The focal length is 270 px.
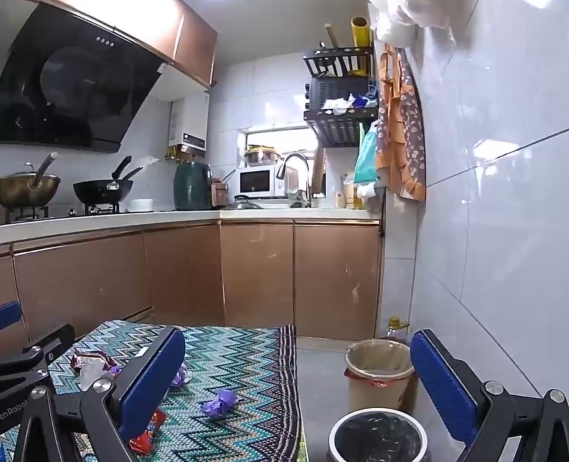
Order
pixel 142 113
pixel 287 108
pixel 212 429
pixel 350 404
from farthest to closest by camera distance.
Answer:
1. pixel 287 108
2. pixel 142 113
3. pixel 350 404
4. pixel 212 429

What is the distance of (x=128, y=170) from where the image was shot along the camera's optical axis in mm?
1450

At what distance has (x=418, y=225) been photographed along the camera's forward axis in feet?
3.332

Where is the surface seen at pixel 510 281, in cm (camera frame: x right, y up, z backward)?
(33.9, -6.8, -28.6)

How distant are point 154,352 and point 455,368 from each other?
0.116 metres

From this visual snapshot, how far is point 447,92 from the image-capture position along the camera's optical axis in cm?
54.1

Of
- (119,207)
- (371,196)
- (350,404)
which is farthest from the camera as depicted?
(119,207)

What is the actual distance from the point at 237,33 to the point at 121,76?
1.037 metres

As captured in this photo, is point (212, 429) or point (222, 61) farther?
point (222, 61)

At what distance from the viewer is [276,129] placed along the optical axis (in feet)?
6.730

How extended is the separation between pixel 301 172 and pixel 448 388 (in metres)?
1.942

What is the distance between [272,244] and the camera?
144.2 centimetres

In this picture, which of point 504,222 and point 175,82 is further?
point 175,82

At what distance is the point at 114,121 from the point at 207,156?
104.5 centimetres

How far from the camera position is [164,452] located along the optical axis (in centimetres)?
24.7

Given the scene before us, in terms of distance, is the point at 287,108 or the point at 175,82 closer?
the point at 175,82

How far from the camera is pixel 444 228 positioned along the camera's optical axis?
25.92 inches

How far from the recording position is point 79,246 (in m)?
0.654

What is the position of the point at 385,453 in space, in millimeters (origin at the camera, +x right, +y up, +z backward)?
(279, -620, -506)

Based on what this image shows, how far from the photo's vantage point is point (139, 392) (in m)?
0.068

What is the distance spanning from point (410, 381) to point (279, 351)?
0.585 m

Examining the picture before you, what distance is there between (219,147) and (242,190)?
1.506 feet

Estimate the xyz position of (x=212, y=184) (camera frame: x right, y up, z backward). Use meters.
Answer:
(-0.453, 0.296, -1.625)
